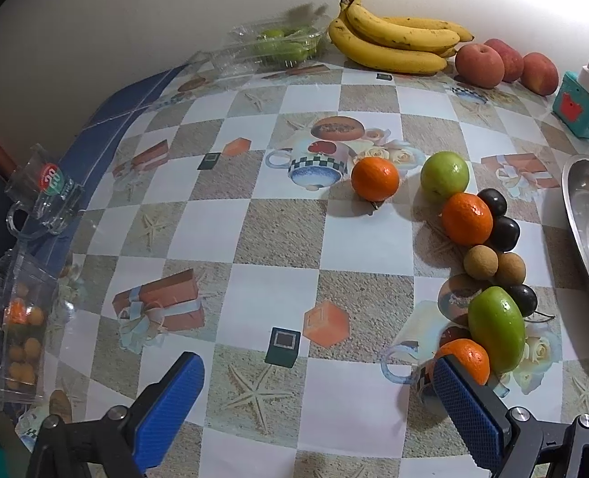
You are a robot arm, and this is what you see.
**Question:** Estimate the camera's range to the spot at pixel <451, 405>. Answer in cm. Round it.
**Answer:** The spot at pixel <451, 405> sits about 8 centimetres away.

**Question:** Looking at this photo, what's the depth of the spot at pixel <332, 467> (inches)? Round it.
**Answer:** Looks like 5 inches.

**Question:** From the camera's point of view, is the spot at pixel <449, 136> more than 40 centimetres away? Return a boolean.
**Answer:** False

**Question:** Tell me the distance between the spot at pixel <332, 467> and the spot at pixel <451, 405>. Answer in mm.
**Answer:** ~99 millimetres

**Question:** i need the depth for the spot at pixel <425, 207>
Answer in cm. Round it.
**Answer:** It's 20 centimetres away.

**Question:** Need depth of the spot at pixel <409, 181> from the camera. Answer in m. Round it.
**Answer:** 0.22 metres, roughly.

